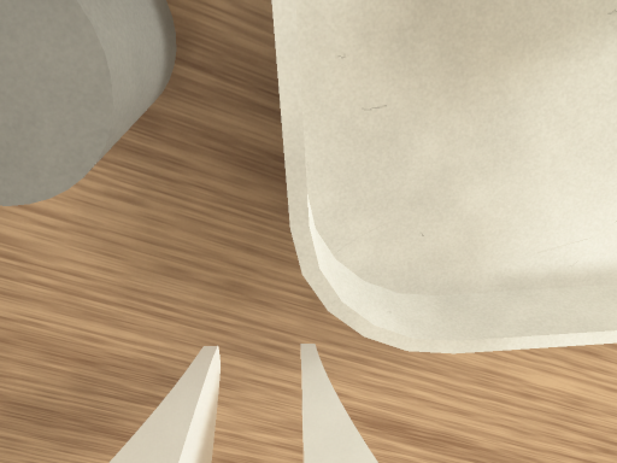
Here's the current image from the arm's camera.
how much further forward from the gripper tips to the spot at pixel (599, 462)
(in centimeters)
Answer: Around 1.6 centimeters forward.
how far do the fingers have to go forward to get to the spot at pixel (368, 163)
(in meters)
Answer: 0.014 meters in the pointing direction.
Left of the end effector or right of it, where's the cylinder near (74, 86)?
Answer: For the cylinder near (74, 86), it's left.
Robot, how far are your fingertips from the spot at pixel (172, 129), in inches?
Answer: Around 2.4 inches to the spot at pixel (172, 129).
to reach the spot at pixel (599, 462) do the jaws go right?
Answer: Yes
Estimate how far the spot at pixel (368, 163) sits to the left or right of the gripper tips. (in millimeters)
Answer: From here, 28 millimeters to the right.
